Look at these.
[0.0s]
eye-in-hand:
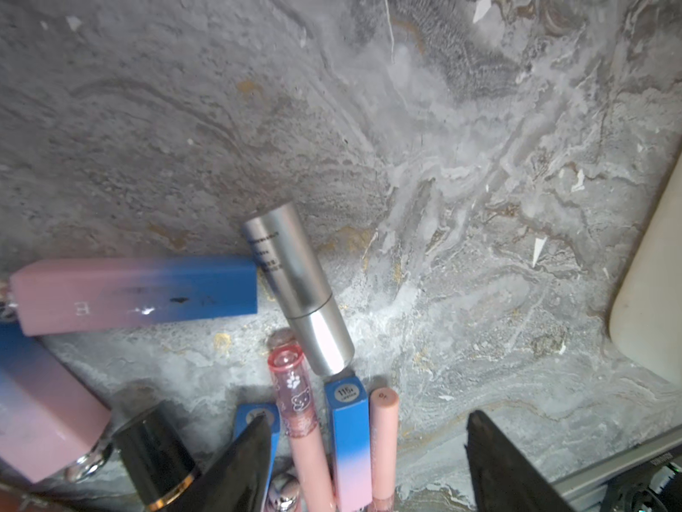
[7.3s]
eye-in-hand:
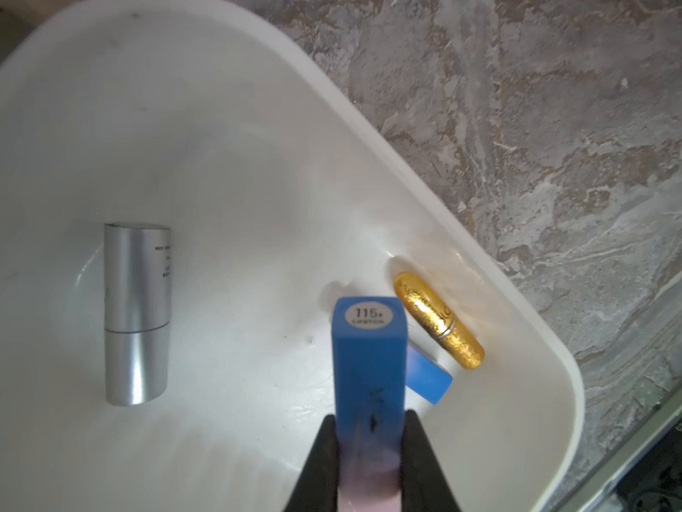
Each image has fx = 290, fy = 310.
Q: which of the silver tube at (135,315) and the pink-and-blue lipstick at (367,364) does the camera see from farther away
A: The silver tube
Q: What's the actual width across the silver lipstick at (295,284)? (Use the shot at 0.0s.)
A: 2.2 centimeters
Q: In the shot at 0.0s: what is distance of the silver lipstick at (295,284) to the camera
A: 11.6 centimeters
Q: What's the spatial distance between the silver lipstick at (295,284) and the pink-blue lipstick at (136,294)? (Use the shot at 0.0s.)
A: 5.5 centimeters
